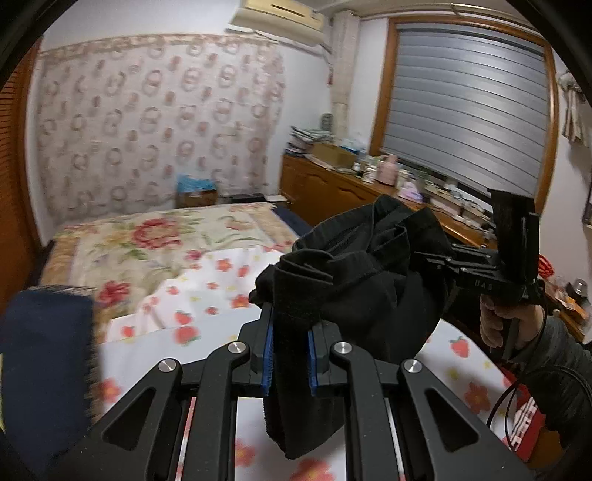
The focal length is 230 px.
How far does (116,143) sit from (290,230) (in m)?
1.513

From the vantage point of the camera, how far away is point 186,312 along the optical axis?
0.560m

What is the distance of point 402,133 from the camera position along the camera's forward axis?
5.045 ft

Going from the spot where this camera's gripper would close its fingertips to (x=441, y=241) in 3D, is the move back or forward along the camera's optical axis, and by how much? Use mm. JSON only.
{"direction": "forward", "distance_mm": 56}

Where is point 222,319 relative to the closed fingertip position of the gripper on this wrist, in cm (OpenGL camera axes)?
(-9.8, -6.5, -17.9)

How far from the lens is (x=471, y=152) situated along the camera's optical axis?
43.79 inches

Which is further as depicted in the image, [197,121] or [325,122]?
[325,122]

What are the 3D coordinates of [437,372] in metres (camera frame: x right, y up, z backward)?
(0.224, -0.186, -0.257)

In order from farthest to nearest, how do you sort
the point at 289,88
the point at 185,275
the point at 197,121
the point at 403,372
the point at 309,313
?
the point at 289,88
the point at 197,121
the point at 185,275
the point at 309,313
the point at 403,372

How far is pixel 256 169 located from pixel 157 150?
924 millimetres

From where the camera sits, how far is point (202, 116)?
5.004ft

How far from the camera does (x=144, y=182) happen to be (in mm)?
1526

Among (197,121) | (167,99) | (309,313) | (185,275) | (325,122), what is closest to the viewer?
(309,313)

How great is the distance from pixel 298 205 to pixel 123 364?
1.984m

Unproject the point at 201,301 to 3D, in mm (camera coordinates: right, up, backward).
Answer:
(-256, -148, -615)

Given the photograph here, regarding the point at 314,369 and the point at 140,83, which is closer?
the point at 314,369

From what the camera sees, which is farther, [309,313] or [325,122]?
[325,122]

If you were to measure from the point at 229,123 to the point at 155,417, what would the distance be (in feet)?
6.677

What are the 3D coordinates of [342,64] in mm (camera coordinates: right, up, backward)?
(478, 1724, -1561)

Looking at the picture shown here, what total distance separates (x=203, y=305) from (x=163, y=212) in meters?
0.822

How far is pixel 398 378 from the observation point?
0.062m

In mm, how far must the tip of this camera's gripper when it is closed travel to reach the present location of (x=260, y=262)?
632

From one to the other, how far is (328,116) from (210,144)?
1.173 meters

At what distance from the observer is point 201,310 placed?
0.590 meters

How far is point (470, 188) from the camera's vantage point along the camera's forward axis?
1201mm

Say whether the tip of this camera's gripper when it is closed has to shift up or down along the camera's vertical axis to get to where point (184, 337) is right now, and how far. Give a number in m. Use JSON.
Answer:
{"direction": "down", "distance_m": 0.081}

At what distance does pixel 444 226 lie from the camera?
102.5 cm
